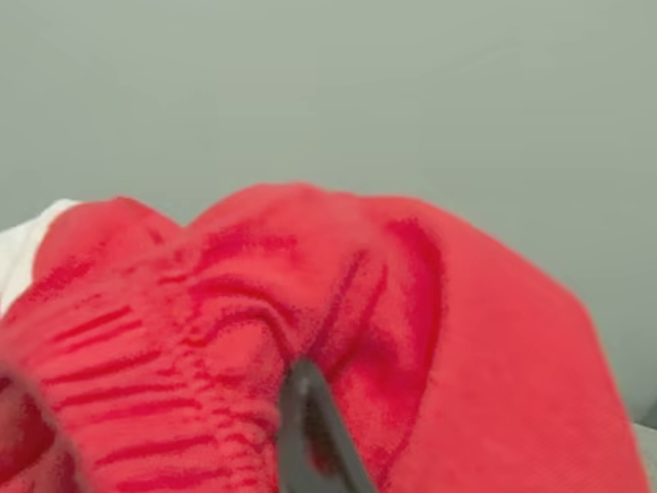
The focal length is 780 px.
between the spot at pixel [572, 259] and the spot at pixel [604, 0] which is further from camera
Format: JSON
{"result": "spot at pixel [572, 259]"}
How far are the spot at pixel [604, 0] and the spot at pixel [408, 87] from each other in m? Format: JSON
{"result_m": 0.140}
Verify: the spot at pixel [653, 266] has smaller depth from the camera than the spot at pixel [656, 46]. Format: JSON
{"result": false}
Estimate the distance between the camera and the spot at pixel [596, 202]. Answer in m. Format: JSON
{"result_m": 0.631}
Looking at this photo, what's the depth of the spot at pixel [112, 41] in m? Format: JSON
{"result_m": 0.650}
